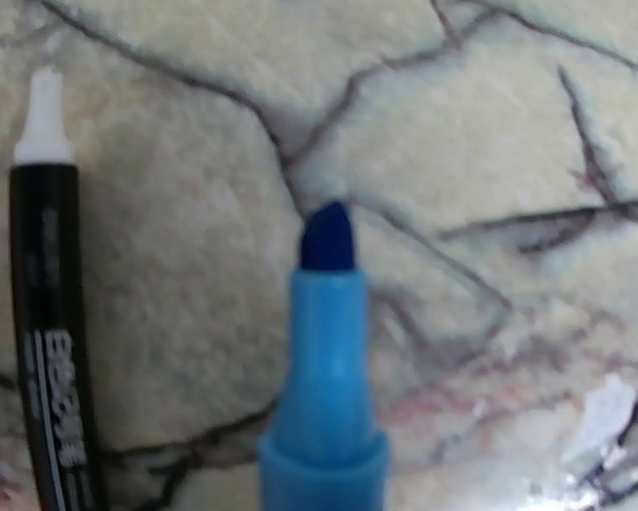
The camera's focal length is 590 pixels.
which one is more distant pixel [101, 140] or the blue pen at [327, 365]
pixel [101, 140]
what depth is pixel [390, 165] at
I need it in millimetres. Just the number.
115
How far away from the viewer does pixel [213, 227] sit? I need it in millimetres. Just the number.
113
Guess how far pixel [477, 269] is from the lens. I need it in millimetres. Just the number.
115
